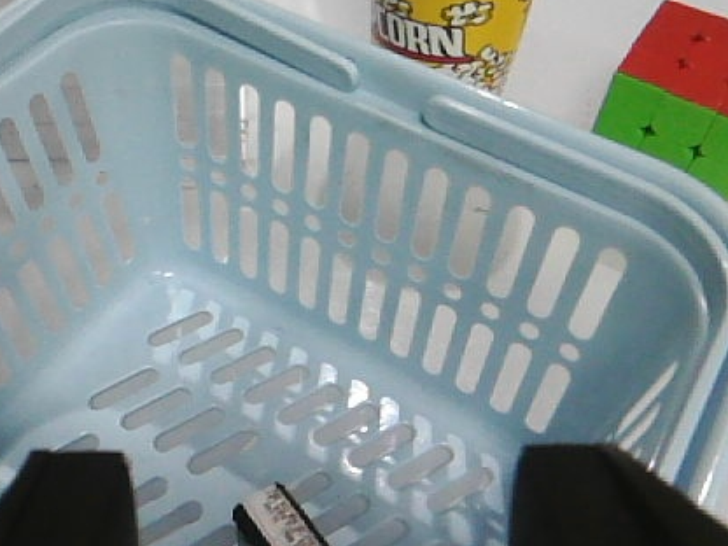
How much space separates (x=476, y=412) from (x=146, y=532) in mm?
172

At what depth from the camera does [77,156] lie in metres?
0.398

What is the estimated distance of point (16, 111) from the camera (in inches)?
14.01

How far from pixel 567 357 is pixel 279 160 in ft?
0.527

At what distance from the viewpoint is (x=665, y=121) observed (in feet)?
1.650

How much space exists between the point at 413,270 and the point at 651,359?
113 mm

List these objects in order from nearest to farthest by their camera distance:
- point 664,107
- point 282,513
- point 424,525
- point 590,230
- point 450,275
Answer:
1. point 590,230
2. point 282,513
3. point 450,275
4. point 424,525
5. point 664,107

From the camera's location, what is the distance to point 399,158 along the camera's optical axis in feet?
1.205

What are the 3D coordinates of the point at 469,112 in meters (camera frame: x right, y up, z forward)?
(0.040, 0.060, 0.330)

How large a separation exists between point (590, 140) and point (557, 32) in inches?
15.05

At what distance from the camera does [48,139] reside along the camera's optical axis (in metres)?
0.394

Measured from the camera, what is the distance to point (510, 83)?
630 millimetres

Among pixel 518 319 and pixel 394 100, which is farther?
pixel 518 319

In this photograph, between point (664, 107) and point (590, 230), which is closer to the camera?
point (590, 230)

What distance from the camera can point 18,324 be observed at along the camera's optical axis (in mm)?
419

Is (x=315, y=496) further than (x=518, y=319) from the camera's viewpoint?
Yes

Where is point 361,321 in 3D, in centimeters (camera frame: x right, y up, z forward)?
(-0.1, -2.5, 44.6)

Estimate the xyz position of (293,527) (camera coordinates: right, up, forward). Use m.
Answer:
(-0.029, -0.105, 0.355)

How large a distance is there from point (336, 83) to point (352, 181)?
1.96 inches

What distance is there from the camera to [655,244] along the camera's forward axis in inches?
12.51

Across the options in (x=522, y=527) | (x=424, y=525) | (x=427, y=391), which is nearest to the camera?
(x=522, y=527)

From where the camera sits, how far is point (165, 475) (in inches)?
16.51

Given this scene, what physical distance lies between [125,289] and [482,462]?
21.4cm
